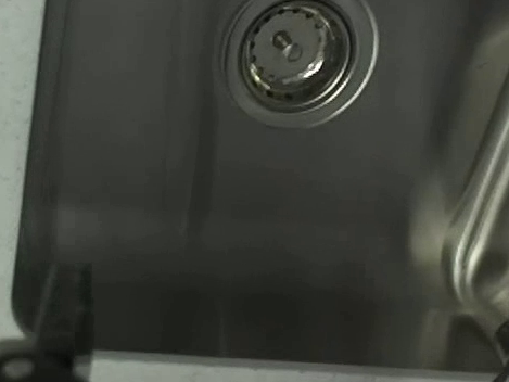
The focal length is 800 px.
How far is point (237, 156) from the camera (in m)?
0.607
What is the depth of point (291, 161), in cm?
61.4
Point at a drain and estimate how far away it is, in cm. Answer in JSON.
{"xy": [301, 39], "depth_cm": 59.2}
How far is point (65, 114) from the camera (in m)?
0.565
